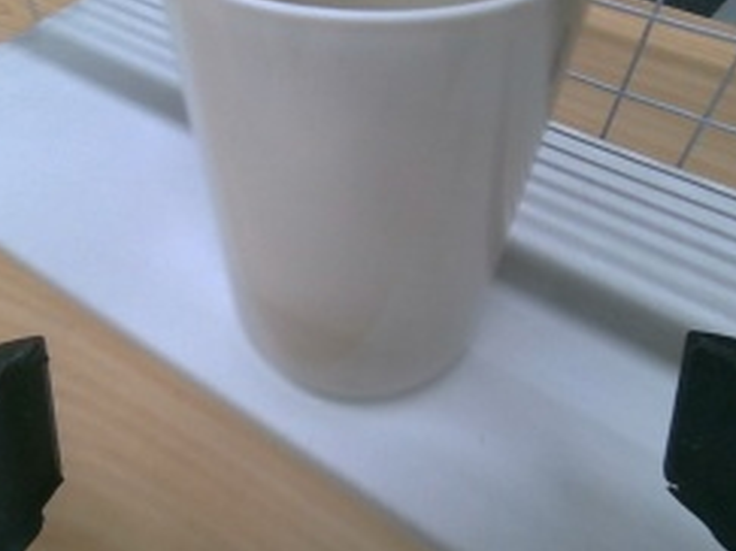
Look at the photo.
The point at 716,137 is how far from the camera? Round it.
26cm.
how far away is the point at 716,137 from the point at 670,392
Round it.
13cm.
How far apart, point to point, are the point at 261,434 and the point at 516,537? Round it.
7cm.
Camera distance of the point at 159,370? Round it.
18cm.
What distance is there between the point at 159,370 and the point at 77,119? Round it.
11cm.
